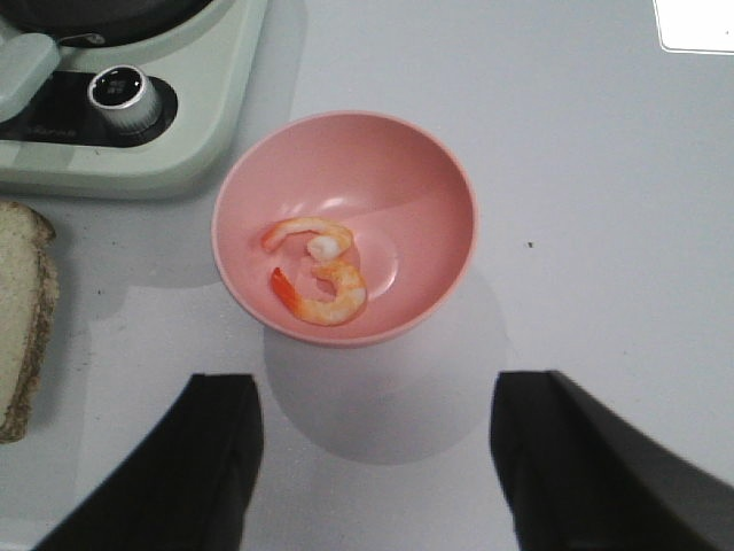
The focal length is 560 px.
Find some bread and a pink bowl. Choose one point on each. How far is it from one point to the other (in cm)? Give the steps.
Bread: pixel (29, 286), depth ≈ 31.1 cm
Pink bowl: pixel (368, 171), depth ≈ 33.6 cm
Gap across the image ≈ 19.7 cm
Depth gap = 33.6 − 31.1 = 2.5 cm
Straight-line distance = √(gap across the image² + depth gap²) = √(19.7² + 2.5²) = 19.9 cm
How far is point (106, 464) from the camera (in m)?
0.298
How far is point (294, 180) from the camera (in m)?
0.330
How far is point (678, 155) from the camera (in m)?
0.362
